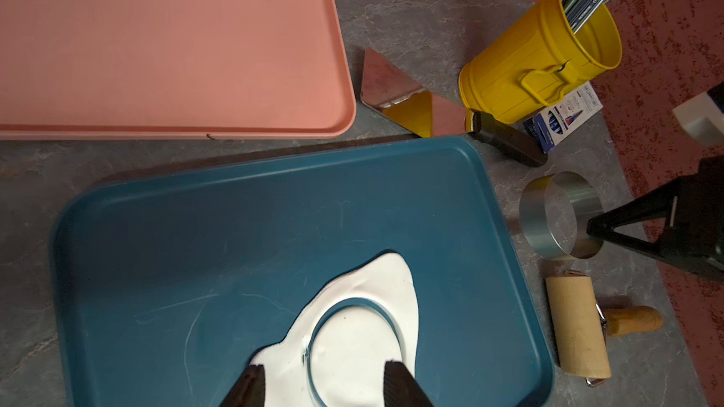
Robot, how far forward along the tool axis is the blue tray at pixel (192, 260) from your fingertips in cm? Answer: 9.9
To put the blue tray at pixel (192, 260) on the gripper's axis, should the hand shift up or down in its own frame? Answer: down
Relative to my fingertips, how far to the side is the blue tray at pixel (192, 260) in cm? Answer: 9.2 to the left
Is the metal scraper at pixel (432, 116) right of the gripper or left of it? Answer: right
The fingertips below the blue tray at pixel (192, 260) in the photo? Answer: yes
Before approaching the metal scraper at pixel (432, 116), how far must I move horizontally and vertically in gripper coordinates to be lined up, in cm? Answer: 12.3 to the right and 4.0 up
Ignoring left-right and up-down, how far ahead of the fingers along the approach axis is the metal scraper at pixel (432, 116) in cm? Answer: 27.3
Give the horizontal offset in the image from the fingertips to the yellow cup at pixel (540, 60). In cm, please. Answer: 21.3 to the right
